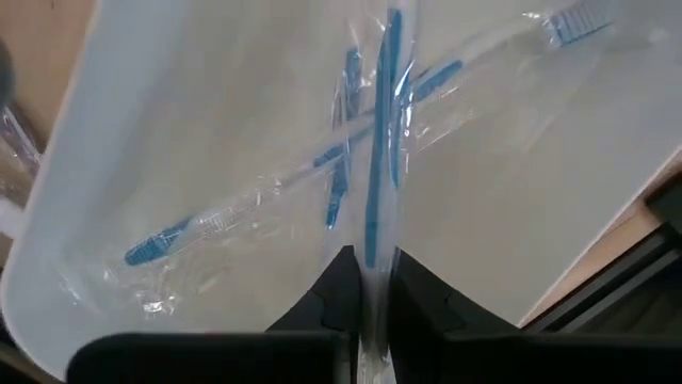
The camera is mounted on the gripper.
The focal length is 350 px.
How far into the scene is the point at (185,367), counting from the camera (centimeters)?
around 3.5 centimeters
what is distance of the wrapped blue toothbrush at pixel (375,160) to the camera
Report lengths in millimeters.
around 153 millimeters
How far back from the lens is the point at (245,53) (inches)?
around 5.5 inches
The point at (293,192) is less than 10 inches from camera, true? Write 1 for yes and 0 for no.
1
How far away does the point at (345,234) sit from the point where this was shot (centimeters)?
around 16.4 centimeters
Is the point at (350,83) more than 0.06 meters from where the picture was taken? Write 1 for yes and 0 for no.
1
